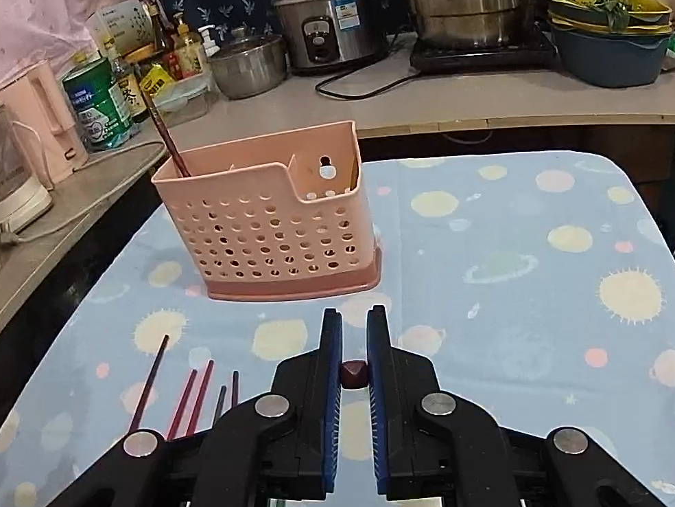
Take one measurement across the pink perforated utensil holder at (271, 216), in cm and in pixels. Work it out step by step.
Actual size ≈ 16.0 cm
Edges: (251, 137), (281, 300)
Size in pixels = √((281 − 251)² + (300 − 137)²) = 166 px
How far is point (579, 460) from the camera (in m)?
0.053
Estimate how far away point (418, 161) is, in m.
0.579
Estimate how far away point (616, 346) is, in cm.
28.2
